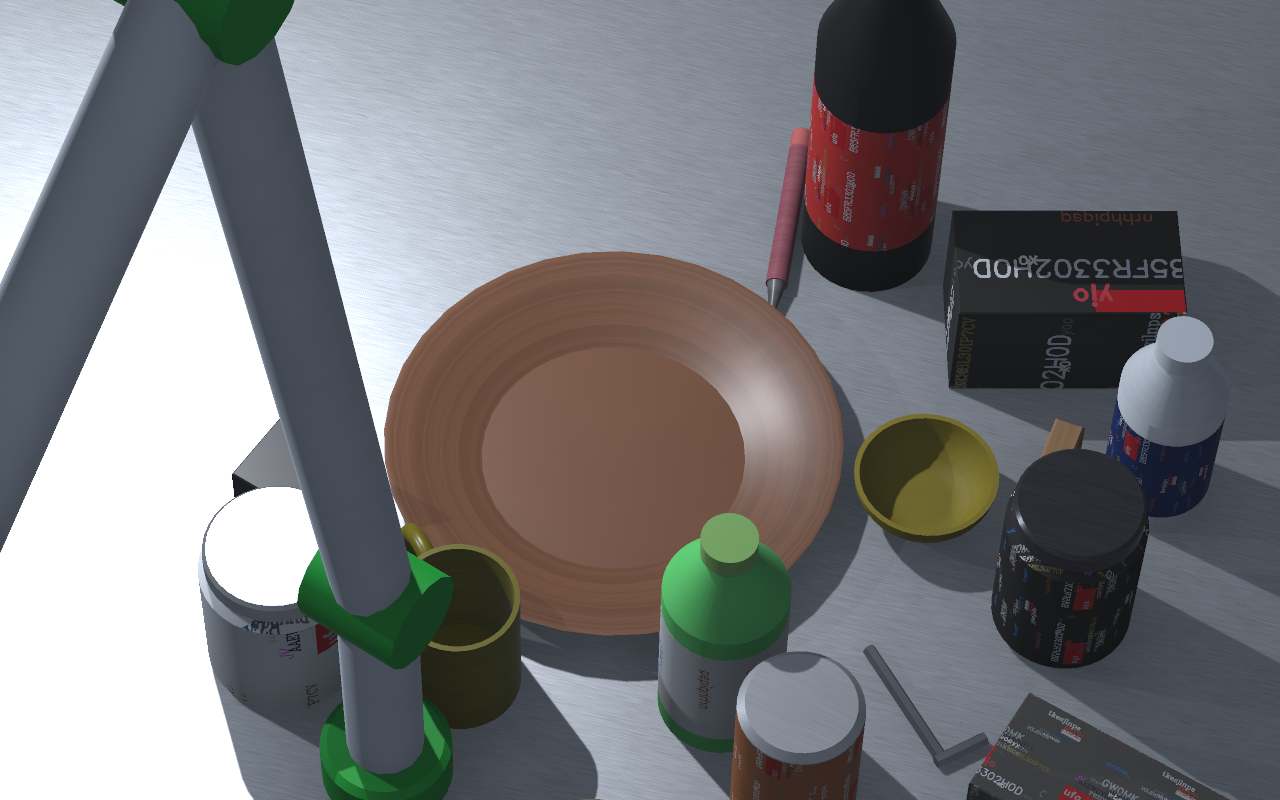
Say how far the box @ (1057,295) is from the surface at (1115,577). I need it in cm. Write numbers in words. twenty centimetres
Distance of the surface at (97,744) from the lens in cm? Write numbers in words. two hundred twenty-eight centimetres
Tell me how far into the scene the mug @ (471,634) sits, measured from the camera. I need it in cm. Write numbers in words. two hundred thirty-two centimetres
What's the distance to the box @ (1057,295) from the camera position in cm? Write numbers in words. two hundred thirty-six centimetres
